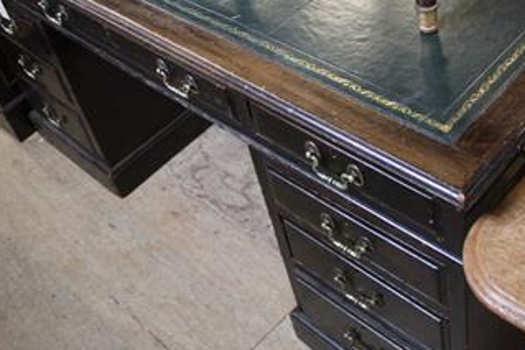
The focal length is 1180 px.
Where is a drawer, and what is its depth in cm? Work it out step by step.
Location: (349, 173)
Opposite edges: (254, 115), (441, 232)
Apparent size = √((441 - 254)² + (232 - 115)²) = 221 px
Real size ≈ 34.6 cm
Distance from the camera = focal length · real size / apparent size = 1180 · 34.6 / 221 = 184.7 cm
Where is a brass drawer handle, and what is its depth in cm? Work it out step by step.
Location: (328, 178)
Opposite edges: (305, 151), (359, 186)
Apparent size = √((359 - 305)² + (186 - 151)²) = 64 px
Real size ≈ 10.1 cm
Distance from the camera = focal length · real size / apparent size = 1180 · 10.1 / 64 = 186.2 cm
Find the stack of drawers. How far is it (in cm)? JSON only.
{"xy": [79, 81], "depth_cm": 281.3}
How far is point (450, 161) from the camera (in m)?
1.68
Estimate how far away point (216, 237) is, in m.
2.83
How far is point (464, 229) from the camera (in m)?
1.74
